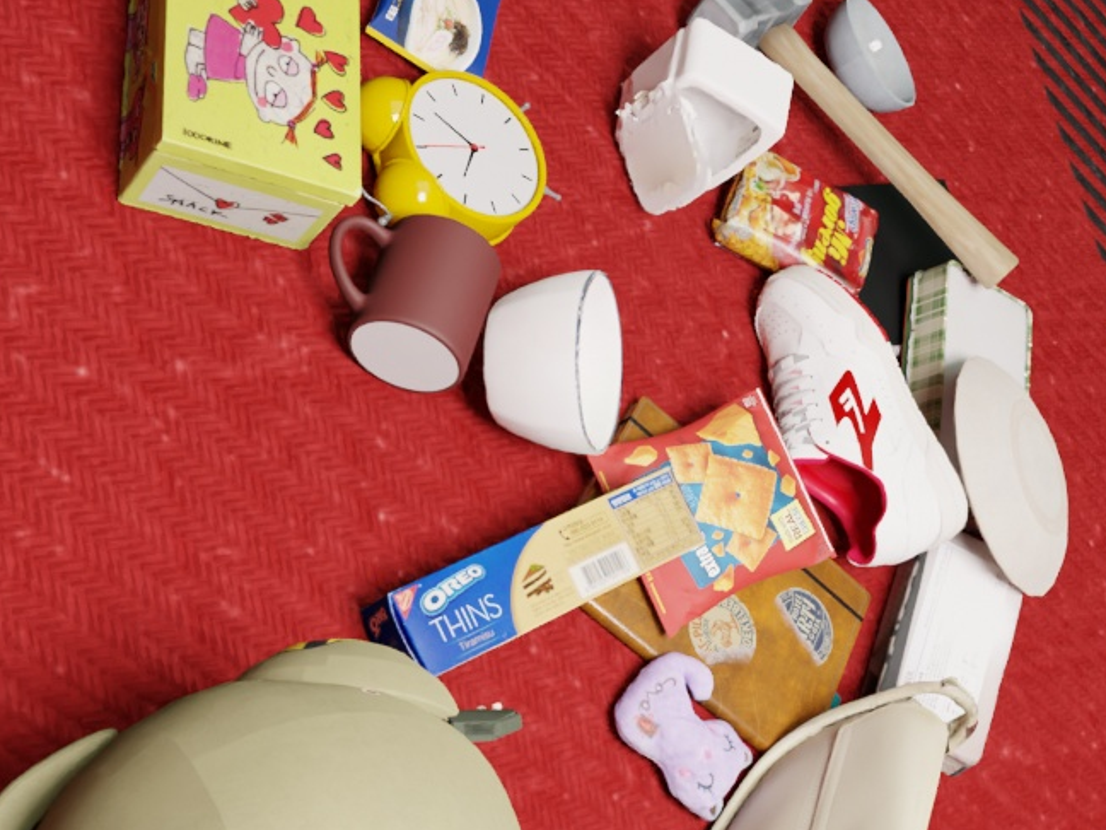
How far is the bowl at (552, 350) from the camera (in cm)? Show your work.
Endpoints: (576, 270), (576, 455)
Real size: about 11.6 cm
Apparent size = 455 - 270 = 185 px
Focal length: about 1570 px
Depth = focal length * real size / apparent size = 1570 * 11.6 / 185 = 98.4 cm
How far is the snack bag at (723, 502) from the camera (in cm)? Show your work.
Endpoints: (621, 439), (702, 614)
Real size: about 13.0 cm
Apparent size = sqrt((702 - 621)^2 + (614 - 439)^2) = 193 px
Depth = focal length * real size / apparent size = 1570 * 13.0 / 193 = 105.8 cm
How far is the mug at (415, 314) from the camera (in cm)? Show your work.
Endpoints: (418, 215), (418, 392)
Real size: about 10.7 cm
Apparent size = 392 - 215 = 177 px
Depth = focal length * real size / apparent size = 1570 * 10.7 / 177 = 94.9 cm
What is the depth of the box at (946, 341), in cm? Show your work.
Endpoints: (941, 264), (941, 437)
Real size: about 13.9 cm
Apparent size = 437 - 264 = 173 px
Depth = focal length * real size / apparent size = 1570 * 13.9 / 173 = 126.1 cm
